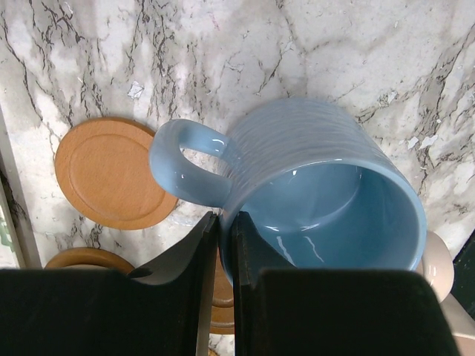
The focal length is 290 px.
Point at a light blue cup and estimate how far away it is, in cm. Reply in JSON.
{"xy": [323, 196], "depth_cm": 18.2}
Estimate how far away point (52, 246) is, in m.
0.247
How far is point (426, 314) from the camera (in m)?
0.031
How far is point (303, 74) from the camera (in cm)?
18.2
